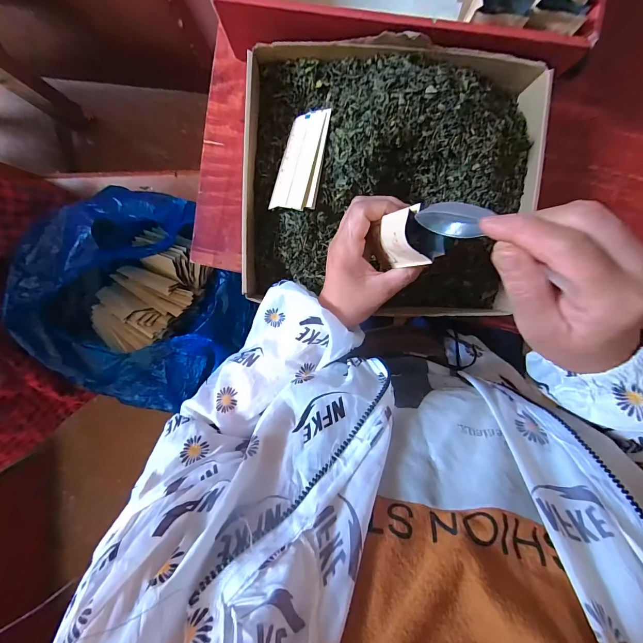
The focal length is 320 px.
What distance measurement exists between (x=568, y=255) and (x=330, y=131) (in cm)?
28.2

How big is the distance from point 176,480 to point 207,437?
0.173 ft

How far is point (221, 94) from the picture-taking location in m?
0.427

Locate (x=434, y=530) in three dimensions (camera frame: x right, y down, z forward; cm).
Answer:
(6.7, 12.4, 19.3)

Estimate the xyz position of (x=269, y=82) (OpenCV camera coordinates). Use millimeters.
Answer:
(-60, -278, 377)

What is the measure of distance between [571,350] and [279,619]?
214 millimetres

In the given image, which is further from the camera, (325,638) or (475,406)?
(475,406)

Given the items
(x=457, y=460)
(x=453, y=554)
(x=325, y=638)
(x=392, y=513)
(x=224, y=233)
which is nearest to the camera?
(x=325, y=638)

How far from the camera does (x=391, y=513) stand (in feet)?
0.652

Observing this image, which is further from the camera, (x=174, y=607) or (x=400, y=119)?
(x=400, y=119)

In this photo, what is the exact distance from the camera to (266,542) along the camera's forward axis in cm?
18.2

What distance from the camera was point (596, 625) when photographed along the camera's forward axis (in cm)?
15.1

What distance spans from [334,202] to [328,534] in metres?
0.313

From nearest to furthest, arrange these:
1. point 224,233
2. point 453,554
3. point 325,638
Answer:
point 325,638
point 453,554
point 224,233

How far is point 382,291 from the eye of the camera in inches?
12.26

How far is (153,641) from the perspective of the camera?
146 millimetres

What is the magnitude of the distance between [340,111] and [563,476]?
38.4 centimetres

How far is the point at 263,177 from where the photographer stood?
0.387 m

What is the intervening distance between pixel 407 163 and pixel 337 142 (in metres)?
0.083

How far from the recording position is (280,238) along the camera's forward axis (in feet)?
1.291

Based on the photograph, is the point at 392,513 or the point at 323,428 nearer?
the point at 392,513

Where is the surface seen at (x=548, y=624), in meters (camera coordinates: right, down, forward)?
(0.107, 0.143, 0.153)

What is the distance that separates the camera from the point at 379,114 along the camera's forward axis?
1.074 feet
